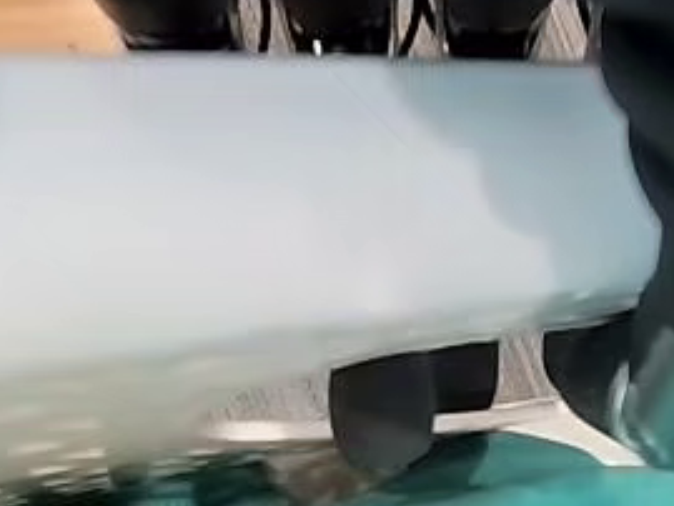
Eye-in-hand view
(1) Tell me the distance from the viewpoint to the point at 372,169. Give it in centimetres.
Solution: approximately 7.3cm
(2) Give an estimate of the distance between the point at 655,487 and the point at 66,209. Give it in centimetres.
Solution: approximately 10.5cm
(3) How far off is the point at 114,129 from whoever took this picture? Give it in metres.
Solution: approximately 0.067m
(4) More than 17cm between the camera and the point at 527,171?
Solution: no
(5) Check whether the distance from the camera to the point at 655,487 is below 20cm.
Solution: yes
